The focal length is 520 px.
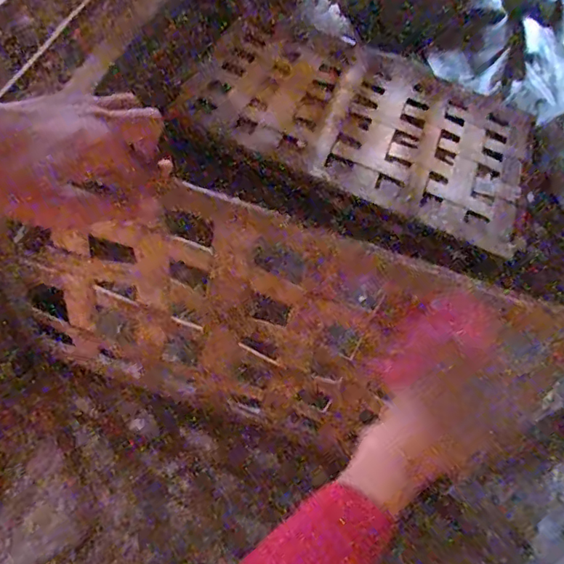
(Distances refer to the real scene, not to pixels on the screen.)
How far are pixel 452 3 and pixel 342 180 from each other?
499 mm

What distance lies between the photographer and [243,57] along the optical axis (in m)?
0.716

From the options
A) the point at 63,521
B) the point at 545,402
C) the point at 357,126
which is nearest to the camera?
the point at 63,521

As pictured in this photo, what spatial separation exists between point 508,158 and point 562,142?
0.525ft

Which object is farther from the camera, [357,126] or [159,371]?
[357,126]

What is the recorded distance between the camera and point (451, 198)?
68.9 cm

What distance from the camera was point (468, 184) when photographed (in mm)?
705

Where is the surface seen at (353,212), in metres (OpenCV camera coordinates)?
(0.091, -0.088, 0.652)

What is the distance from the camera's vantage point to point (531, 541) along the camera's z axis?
0.544 meters

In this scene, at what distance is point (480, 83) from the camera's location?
894mm

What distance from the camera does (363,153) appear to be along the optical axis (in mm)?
699

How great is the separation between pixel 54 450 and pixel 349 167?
1.573 ft

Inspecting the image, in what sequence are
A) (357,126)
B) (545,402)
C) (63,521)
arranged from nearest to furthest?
1. (63,521)
2. (545,402)
3. (357,126)

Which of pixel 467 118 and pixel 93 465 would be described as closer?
pixel 93 465

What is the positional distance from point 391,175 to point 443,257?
0.132m

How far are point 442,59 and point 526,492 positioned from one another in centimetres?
70.0

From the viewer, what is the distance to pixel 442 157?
72.5 cm

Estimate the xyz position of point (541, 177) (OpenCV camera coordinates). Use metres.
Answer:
(0.395, -0.159, 0.784)

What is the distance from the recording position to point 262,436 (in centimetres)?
54.4

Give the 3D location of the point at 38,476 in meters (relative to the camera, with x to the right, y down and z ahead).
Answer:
(-0.242, 0.193, 0.511)

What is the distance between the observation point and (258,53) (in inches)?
28.69

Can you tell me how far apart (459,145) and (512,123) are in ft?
0.406

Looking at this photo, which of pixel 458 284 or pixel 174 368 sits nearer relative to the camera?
pixel 174 368
